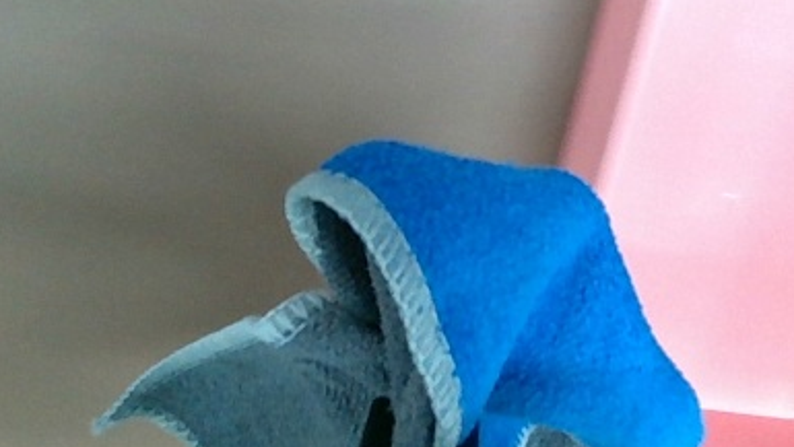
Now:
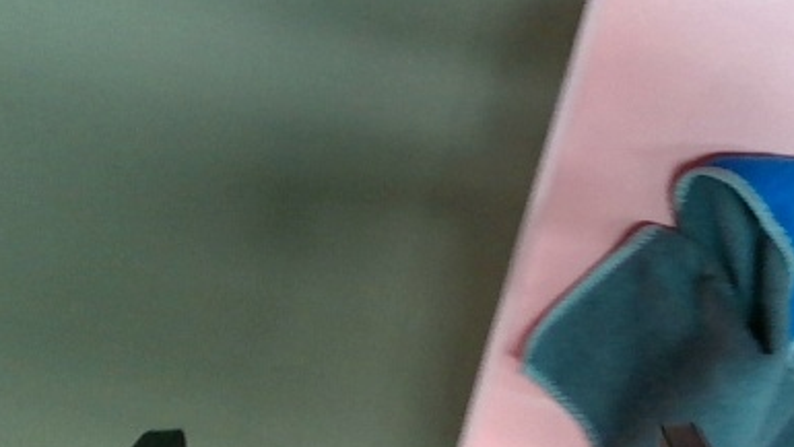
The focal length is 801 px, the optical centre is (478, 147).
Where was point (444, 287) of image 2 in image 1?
hidden
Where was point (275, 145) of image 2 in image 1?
[356, 130]
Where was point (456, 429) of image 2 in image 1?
hidden
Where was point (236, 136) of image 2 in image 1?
[323, 126]
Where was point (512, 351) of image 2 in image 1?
hidden
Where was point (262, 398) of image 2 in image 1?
hidden
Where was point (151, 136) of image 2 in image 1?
[250, 131]
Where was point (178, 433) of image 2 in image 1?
on the gripper
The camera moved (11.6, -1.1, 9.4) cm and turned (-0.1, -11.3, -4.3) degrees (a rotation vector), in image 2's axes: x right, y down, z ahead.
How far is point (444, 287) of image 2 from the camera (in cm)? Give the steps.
Match in image 1: hidden, so can't triangulate
Estimated depth ~ 38.3 cm
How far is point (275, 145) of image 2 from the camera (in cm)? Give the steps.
Match in image 1: (356, 130)
Lens distortion: small
Without the rotation = (356, 130) rotated by (0.1, 11.3, 4.3) degrees = (516, 126)
Shift in x = 516 - 275 = 241 px
Pixels from centre = 516 - 478 = 38 px
Depth = (focal length * move right - pixels from centre * move ahead) / shift = (801 * 11.6 - 38 * 9.4) / 241 = (9291.6 - 357.2) / 241 = 8934.4 / 241 = 37.1 cm
